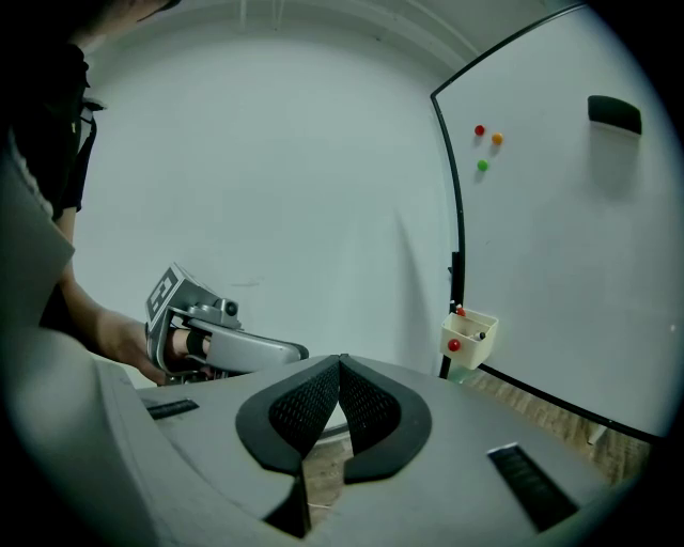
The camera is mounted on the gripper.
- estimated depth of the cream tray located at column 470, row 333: 0.321 m
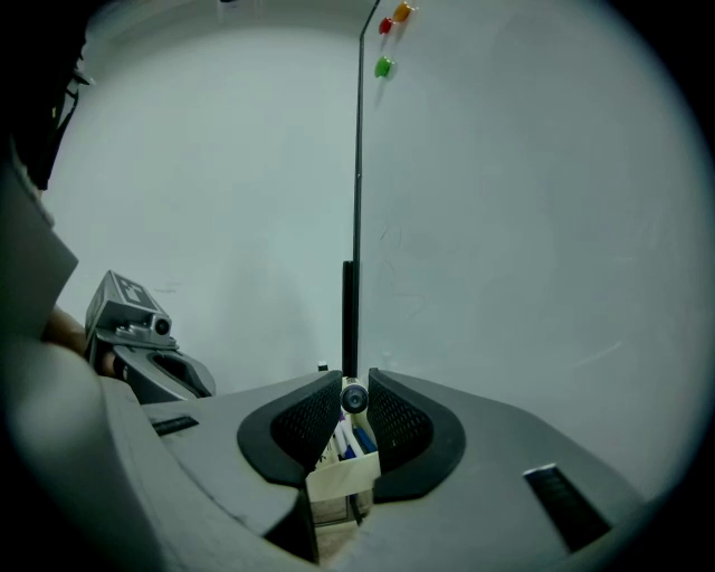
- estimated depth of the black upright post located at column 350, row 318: 0.219 m
